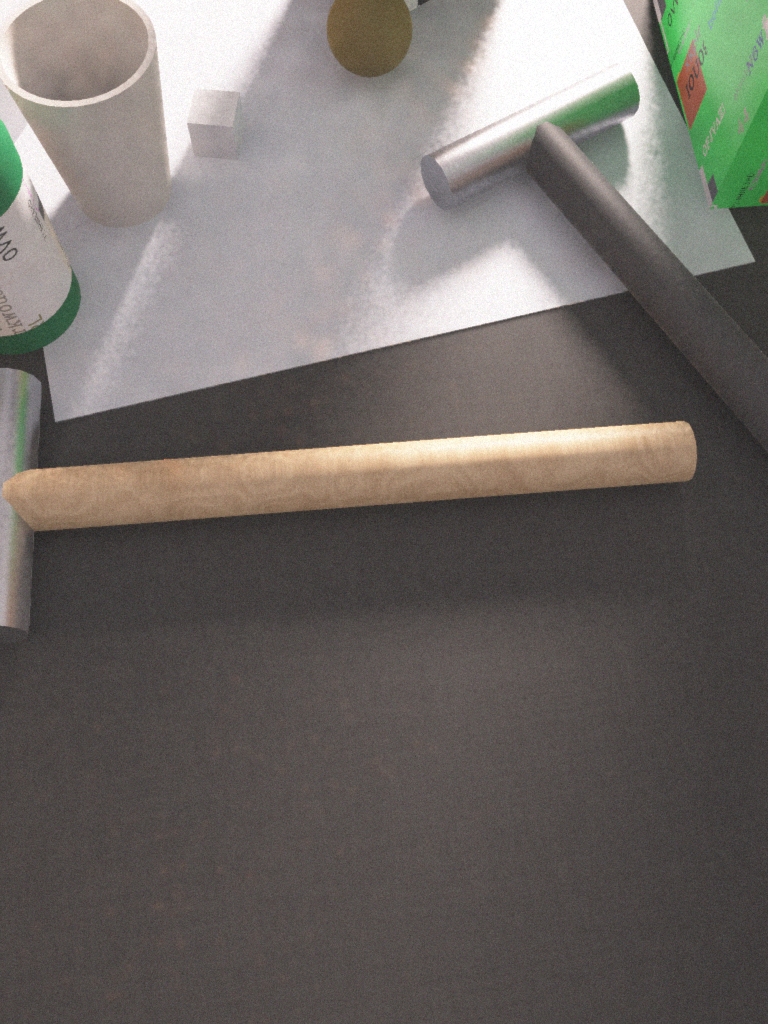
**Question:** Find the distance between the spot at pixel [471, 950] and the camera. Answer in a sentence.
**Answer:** From the viewpoint of this photo, the spot at pixel [471, 950] is 13.4 inches away.

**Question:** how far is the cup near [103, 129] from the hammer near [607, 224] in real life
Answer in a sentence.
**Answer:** As the crow flies, the hammer near [607, 224] to the cup near [103, 129] is 8.6 inches.

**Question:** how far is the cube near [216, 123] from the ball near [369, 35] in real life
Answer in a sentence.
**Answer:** The real-world distance between the ball near [369, 35] and the cube near [216, 123] is approximately 3.3 inches.

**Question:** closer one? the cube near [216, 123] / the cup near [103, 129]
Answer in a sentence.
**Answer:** Comparing how far the cube near [216, 123] and the cup near [103, 129] are from the camera, the nearer is the cup.

